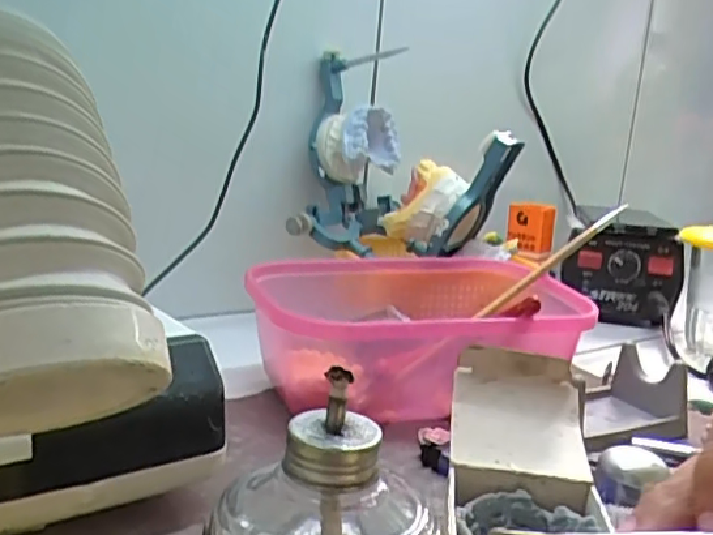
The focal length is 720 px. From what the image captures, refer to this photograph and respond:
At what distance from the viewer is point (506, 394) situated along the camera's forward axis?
0.304 m

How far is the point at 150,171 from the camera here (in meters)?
1.065

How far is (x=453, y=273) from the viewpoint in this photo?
1.610ft

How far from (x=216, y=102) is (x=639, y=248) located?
483 mm

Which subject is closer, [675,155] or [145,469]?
[145,469]

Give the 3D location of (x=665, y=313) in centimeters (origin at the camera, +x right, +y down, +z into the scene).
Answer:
(25.4, 3.8, 59.6)

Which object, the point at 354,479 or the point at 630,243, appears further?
the point at 630,243

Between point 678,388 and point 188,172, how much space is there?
0.767 meters

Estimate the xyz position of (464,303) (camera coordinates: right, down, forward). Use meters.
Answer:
(0.075, 0.025, 0.503)

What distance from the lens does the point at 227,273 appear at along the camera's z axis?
732mm

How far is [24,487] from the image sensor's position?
0.785 feet

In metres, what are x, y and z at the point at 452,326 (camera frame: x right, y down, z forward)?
(0.049, 0.030, 0.368)

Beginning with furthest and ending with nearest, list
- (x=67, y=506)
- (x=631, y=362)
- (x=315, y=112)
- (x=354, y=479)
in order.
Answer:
(x=315, y=112) → (x=631, y=362) → (x=67, y=506) → (x=354, y=479)

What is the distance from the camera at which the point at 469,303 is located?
19.86 inches

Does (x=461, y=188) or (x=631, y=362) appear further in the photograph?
(x=461, y=188)

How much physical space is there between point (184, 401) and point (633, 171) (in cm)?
78.6

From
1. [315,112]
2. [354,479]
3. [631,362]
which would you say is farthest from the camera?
[315,112]

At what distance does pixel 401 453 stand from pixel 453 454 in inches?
3.43

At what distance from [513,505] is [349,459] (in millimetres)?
92

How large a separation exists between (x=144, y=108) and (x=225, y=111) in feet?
0.519

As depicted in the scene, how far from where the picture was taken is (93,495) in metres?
0.255

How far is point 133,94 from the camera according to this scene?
901 mm

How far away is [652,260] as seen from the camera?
24.90 inches
